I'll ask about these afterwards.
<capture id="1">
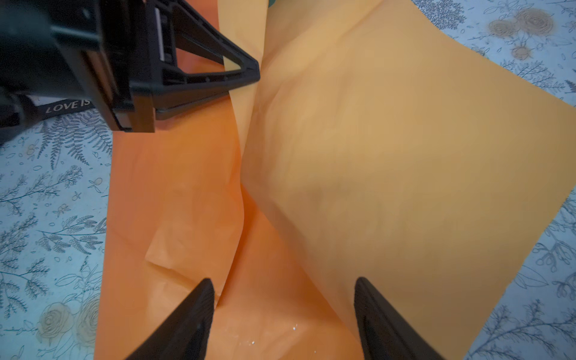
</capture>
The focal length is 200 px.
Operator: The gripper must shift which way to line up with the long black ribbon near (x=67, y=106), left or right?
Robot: Left.
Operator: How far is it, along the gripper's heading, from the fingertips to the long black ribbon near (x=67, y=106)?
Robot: Around 20.6 cm.
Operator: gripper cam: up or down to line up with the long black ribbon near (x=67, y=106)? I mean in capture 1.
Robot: Up.
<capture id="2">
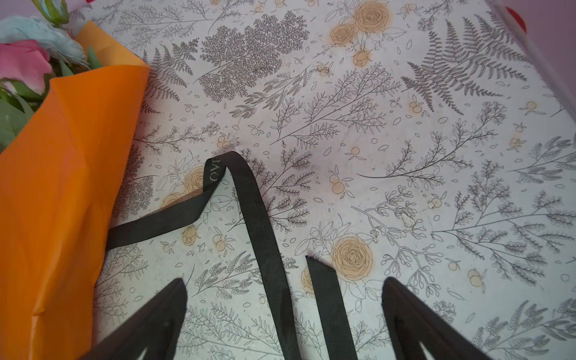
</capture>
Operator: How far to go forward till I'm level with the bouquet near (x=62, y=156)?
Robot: Around 11.4 cm.
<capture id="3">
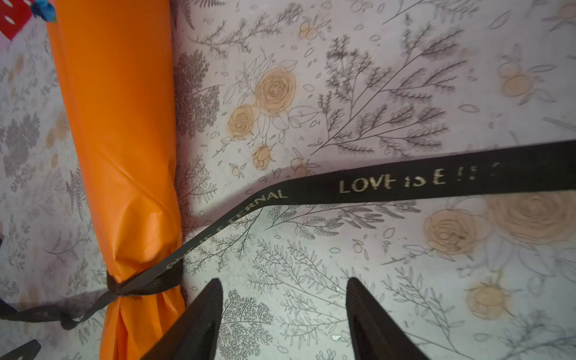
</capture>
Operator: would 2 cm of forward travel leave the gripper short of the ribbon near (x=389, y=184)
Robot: Yes.
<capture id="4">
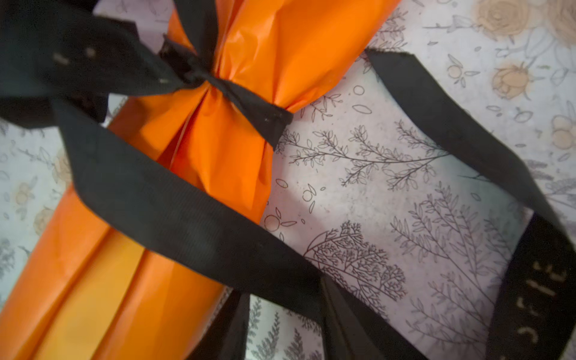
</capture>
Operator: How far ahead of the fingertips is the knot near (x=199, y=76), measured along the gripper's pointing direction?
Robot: Around 2.8 cm.
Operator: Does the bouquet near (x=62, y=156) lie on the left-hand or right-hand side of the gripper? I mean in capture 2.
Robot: Left.
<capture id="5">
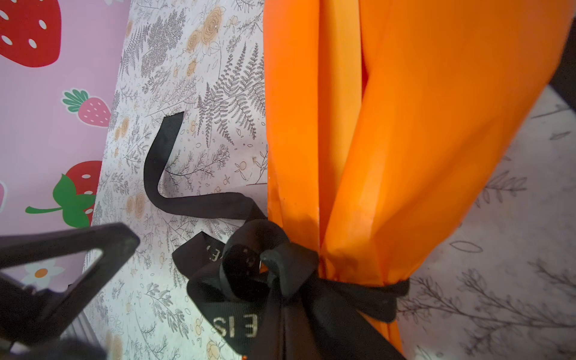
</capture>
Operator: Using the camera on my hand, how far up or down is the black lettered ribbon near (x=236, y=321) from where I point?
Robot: Down 1.9 cm.
